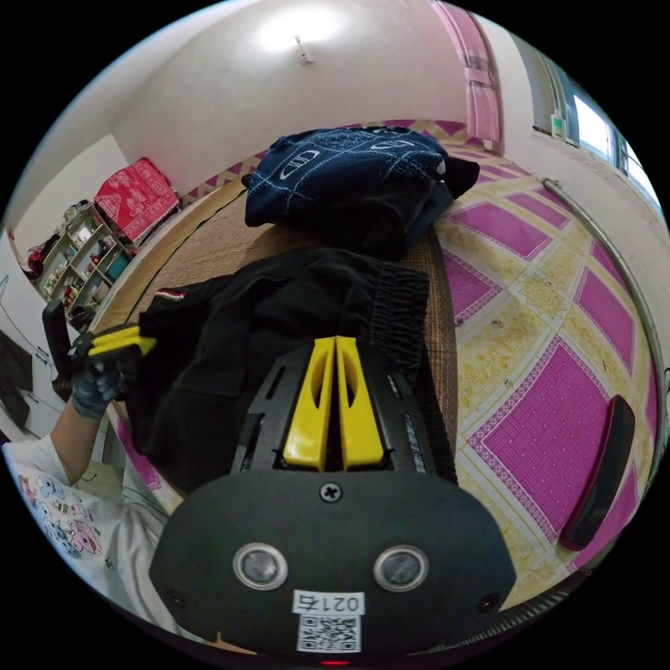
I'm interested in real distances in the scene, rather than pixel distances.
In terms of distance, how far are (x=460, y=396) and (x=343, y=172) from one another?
0.299 metres

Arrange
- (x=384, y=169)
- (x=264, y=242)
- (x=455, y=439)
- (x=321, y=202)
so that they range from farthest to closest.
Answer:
(x=264, y=242) > (x=321, y=202) > (x=384, y=169) > (x=455, y=439)

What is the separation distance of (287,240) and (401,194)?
23.5 cm

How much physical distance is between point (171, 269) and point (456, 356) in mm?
794

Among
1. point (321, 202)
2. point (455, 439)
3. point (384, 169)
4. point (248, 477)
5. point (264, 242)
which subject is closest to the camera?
point (248, 477)

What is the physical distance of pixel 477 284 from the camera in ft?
0.690

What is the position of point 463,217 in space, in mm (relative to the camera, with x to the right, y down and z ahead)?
(243, -234, 288)

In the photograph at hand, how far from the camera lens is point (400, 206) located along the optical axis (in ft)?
0.626

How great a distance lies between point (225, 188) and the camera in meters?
1.231

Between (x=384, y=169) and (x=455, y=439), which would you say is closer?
(x=455, y=439)

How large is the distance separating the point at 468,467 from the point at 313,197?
1.179 feet

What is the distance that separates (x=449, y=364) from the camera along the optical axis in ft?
0.557

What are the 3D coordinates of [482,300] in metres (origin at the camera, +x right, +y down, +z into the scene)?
(0.176, -0.047, 0.197)

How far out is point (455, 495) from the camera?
0.134ft

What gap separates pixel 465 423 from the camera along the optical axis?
141mm

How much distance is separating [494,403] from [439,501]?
0.154 meters

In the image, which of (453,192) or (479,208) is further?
(479,208)

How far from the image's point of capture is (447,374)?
0.543ft

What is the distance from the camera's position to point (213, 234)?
0.536 m

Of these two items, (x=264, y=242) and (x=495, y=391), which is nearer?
(x=495, y=391)

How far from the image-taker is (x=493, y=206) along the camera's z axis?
11.69 inches

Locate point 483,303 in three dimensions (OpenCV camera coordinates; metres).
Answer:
(0.175, -0.043, 0.194)

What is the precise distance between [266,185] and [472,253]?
0.362 meters
